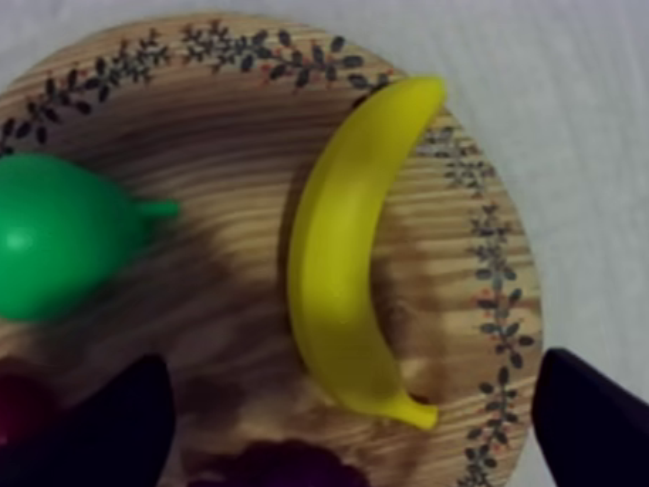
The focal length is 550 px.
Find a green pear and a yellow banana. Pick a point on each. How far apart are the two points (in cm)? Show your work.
Green pear: at (34, 233), depth ≈ 18.1 cm
Yellow banana: at (347, 271), depth ≈ 23.2 cm
Gap in the image plane ≈ 11.7 cm
Depth gap = 23.2 - 18.1 = 5.1 cm
Distance = √(gap in the image plane² + depth gap²) = √(11.7² + 5.1²) = 12.8 cm
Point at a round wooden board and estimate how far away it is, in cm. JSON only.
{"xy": [497, 256], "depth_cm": 26.7}
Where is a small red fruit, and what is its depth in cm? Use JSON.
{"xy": [0, 405], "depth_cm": 20.2}
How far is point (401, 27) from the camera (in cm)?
26.4
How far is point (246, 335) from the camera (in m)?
0.258
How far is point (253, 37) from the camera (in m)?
0.243
